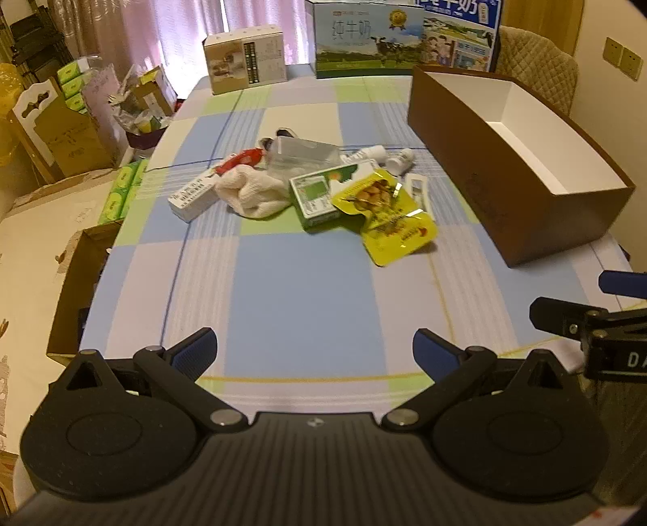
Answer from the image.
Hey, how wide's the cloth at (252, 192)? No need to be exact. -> approx. 77 mm
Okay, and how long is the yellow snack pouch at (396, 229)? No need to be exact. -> approx. 102 mm
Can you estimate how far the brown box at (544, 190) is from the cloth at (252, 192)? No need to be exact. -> approx. 315 mm
